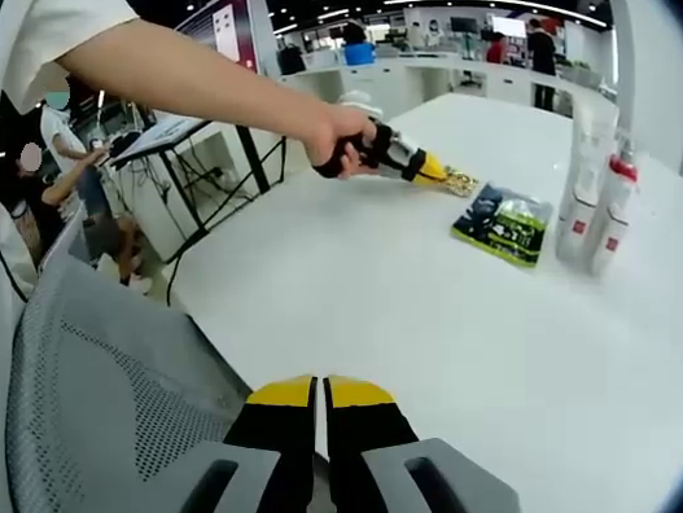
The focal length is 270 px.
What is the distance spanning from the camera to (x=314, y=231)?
1.178 ft

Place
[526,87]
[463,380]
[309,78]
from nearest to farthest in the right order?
[463,380] < [526,87] < [309,78]

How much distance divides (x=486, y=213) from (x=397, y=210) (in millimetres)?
124

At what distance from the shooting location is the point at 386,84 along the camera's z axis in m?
2.278

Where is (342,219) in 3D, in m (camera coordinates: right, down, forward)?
(0.002, -0.050, 0.369)

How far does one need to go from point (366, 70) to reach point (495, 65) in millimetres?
1468

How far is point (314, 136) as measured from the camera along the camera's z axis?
293mm

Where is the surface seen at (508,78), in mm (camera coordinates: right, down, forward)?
(1342, -1377, 1504)

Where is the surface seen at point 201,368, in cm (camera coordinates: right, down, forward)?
(-13.3, 10.9, 22.3)

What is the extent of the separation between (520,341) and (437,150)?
405 millimetres

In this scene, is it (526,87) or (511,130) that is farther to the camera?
(526,87)

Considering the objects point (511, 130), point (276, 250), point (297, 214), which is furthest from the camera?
point (511, 130)

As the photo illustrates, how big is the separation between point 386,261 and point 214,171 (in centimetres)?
208.5

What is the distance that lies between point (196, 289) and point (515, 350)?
36.0cm

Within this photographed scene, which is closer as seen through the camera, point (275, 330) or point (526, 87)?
point (275, 330)

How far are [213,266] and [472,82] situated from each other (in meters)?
5.723

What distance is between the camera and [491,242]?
28.8cm

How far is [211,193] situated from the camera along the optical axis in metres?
2.073

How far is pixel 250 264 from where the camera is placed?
0.331 metres

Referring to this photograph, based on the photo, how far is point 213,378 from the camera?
22.3 cm

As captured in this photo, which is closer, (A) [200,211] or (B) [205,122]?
(B) [205,122]

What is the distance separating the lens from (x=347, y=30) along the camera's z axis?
9.544ft

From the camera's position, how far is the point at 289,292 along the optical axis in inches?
11.37
